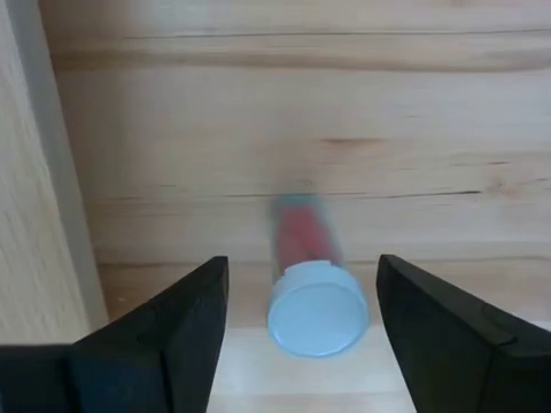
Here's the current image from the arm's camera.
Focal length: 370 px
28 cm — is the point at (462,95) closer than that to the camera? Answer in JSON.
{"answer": true}
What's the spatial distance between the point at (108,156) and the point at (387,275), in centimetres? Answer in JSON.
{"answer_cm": 10.6}
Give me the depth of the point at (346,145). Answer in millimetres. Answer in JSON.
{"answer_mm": 140}
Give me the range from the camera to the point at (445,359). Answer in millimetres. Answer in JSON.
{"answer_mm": 71}
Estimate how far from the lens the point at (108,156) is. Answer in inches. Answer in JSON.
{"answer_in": 5.4}
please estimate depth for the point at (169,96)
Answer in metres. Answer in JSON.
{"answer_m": 0.130}
